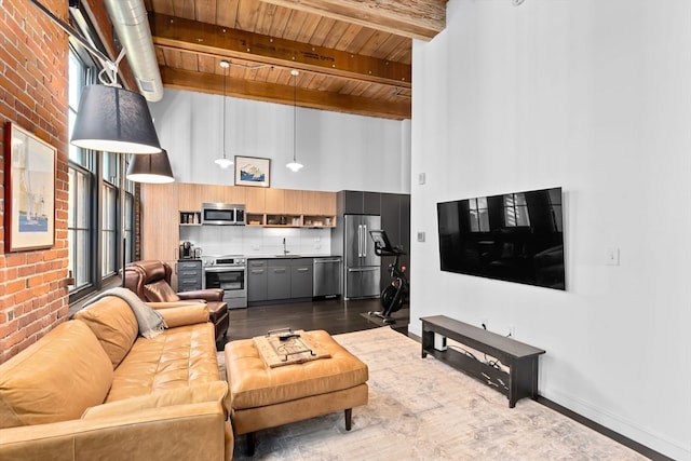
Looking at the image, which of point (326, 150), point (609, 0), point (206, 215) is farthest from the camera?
point (326, 150)

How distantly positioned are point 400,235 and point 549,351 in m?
4.33

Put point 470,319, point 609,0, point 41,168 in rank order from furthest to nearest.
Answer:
point 470,319
point 609,0
point 41,168

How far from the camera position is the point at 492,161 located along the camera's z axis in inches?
126

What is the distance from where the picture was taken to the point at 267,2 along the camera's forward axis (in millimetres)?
3582

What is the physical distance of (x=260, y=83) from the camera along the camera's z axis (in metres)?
5.77

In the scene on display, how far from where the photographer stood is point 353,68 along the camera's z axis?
495 cm

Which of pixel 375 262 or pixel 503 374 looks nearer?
pixel 503 374

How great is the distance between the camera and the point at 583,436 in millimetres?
2184

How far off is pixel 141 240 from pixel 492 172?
209 inches

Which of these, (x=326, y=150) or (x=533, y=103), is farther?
(x=326, y=150)

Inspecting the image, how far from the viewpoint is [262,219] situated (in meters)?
6.29

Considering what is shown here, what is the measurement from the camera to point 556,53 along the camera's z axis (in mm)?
2619

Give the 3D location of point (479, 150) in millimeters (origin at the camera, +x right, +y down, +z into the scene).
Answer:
(1345, -800, 3344)

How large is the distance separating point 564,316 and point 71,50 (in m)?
4.49

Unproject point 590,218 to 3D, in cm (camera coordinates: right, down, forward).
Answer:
(175, -8, 238)

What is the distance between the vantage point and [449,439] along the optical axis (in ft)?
6.99

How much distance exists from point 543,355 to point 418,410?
1158mm

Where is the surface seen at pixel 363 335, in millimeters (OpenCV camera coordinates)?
(226, 1330, 4242)

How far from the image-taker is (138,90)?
5.01 m

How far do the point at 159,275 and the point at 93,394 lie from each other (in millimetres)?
2613

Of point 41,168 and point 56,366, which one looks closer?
point 56,366

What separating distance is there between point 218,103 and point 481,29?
4627 millimetres
